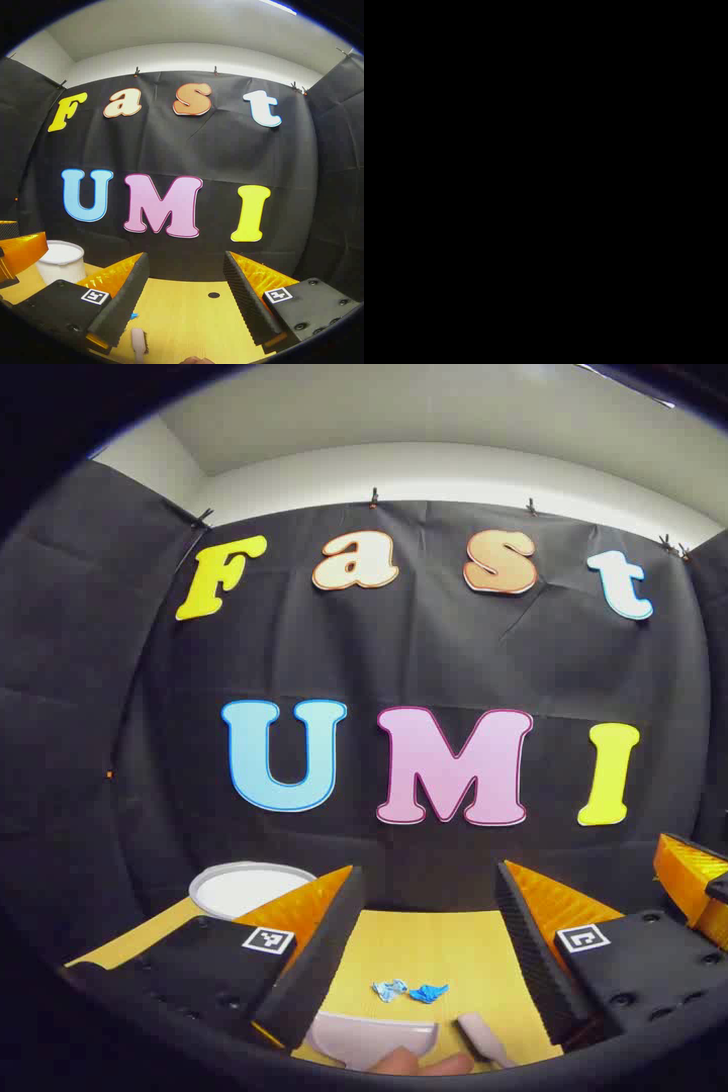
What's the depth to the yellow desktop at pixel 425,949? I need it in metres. 0.478
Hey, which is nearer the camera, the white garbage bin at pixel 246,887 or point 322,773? white garbage bin at pixel 246,887
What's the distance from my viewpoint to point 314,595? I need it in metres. 0.622
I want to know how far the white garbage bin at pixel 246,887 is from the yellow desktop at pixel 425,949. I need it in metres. 0.361
